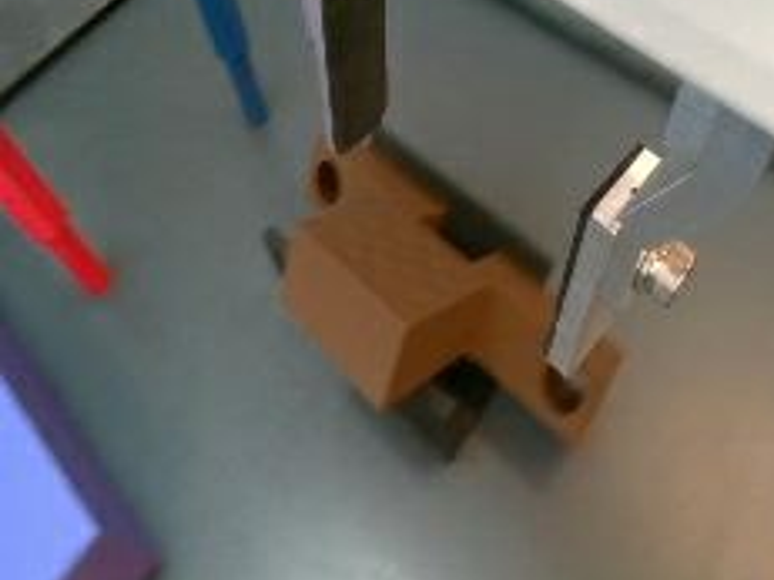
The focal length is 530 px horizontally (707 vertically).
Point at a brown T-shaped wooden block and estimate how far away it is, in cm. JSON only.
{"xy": [373, 279], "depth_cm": 20.1}
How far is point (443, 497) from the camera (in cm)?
25.9
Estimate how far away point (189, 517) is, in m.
0.27
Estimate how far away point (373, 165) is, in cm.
28.7
